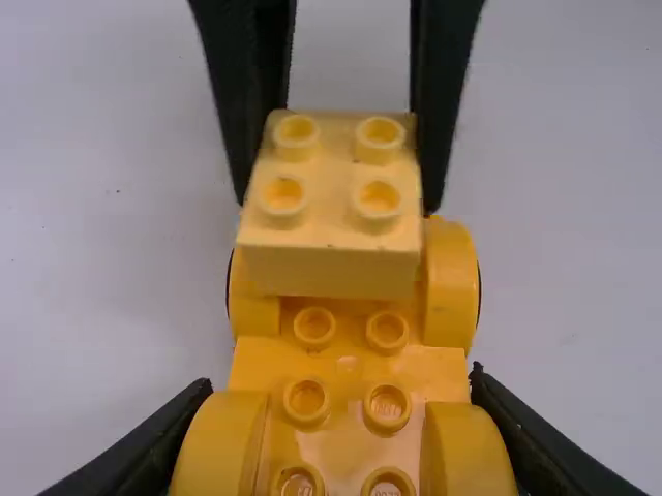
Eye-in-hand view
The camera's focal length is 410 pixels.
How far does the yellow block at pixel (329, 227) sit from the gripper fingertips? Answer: 0.044 metres
